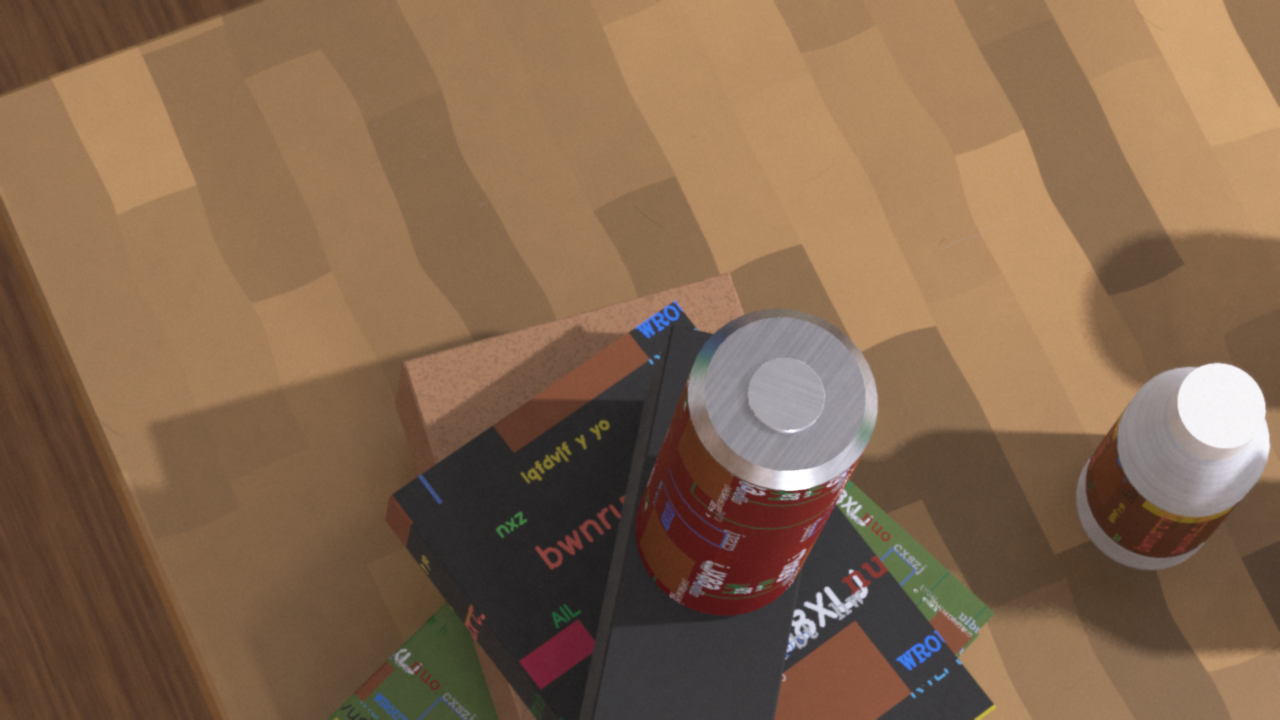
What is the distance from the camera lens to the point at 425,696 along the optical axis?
1.310 meters

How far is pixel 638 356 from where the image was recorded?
1284 mm

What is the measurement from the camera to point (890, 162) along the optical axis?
56.23 inches

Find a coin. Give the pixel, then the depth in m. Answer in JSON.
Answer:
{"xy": [785, 395], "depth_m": 1.061}

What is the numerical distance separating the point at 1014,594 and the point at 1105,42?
222mm

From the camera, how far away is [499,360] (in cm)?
130.6

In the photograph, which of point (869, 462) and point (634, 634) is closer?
point (634, 634)

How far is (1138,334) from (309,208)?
1.004 ft

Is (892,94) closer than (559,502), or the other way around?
(559,502)

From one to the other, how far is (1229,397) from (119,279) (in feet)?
1.292

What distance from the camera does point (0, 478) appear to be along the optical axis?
2128 millimetres

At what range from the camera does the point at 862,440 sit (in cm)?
106.3

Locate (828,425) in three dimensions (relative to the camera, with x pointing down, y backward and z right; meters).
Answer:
(0.018, -1.061, 0.052)

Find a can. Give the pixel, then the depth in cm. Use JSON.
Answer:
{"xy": [747, 476], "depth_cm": 105.7}

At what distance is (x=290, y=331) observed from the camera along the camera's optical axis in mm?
1379

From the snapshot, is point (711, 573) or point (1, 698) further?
point (1, 698)

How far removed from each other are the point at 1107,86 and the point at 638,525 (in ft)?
1.184

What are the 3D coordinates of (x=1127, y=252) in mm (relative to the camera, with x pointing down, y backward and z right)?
(-40, -1427, 180)

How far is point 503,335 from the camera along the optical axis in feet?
4.296
